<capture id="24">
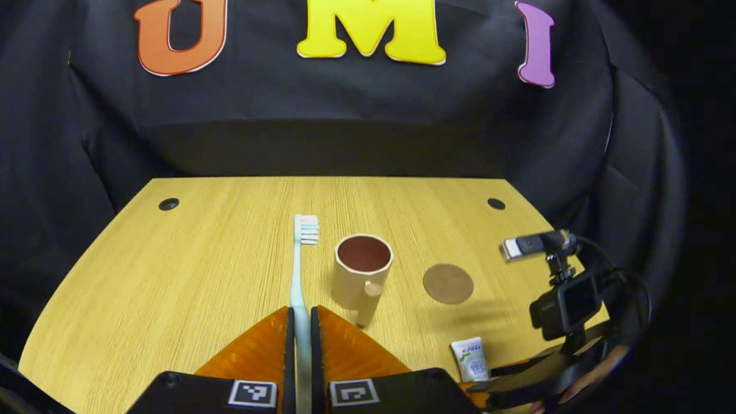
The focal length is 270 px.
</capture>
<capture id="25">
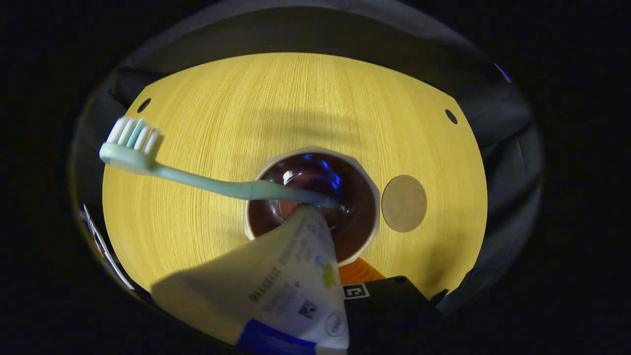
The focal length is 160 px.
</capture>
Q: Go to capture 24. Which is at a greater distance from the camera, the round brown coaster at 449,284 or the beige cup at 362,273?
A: The round brown coaster, I'd say.
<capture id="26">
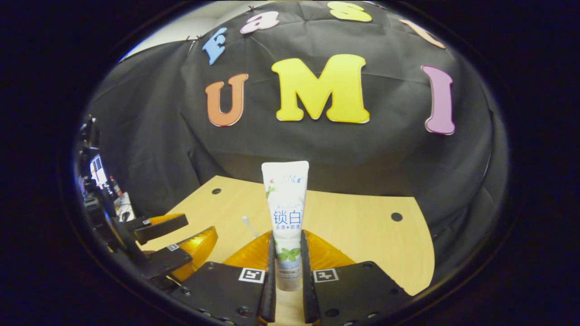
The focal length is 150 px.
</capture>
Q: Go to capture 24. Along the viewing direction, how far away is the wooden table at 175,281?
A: It's roughly 33.4cm from the lens.
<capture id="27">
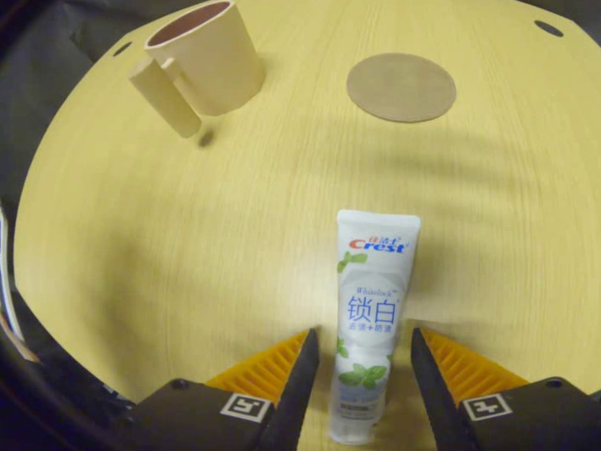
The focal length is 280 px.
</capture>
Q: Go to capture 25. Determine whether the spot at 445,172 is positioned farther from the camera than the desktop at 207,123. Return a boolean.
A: true
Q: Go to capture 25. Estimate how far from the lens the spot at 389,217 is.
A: Around 25.0cm.
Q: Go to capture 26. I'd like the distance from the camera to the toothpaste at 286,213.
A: Looks like 12.4cm.
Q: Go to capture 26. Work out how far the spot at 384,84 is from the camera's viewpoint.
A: Depth: 34.3cm.
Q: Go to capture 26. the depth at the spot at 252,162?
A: Roughly 71.7cm from the viewpoint.
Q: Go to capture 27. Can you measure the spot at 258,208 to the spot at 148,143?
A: My estimate is 16.0cm.
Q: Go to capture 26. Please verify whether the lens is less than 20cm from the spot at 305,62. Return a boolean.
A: false
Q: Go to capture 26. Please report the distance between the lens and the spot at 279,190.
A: I'd say 12.6cm.
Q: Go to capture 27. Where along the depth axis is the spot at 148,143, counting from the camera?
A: Estimated at 23.4cm.
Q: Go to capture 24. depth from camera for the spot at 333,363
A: Depth: 8.3cm.
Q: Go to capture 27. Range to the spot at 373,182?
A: The depth is 16.6cm.
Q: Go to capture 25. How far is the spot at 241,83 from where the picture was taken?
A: It's about 25.9cm away.
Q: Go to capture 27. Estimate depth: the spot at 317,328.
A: The spot at 317,328 sits about 15.3cm away.
